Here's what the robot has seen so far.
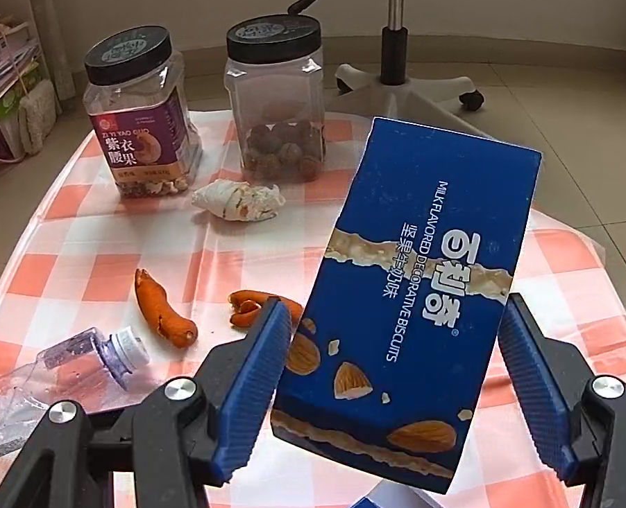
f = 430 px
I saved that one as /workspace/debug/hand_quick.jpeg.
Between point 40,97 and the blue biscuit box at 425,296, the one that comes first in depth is the blue biscuit box at 425,296.
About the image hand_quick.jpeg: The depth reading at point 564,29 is 109.4 cm.
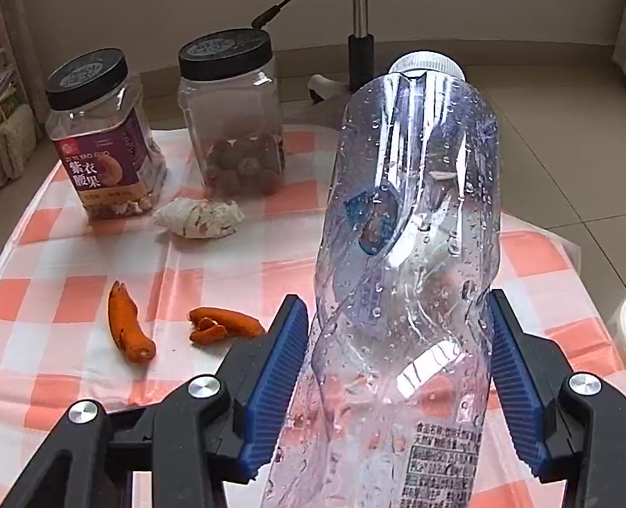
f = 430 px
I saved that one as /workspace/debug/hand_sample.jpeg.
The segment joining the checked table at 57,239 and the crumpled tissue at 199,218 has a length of 20.1 cm.
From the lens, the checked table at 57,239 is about 44.2 cm away.
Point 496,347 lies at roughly 9.6 cm from the camera.
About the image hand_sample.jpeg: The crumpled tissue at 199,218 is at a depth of 39.9 cm.
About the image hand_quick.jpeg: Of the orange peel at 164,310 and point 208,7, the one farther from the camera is point 208,7.
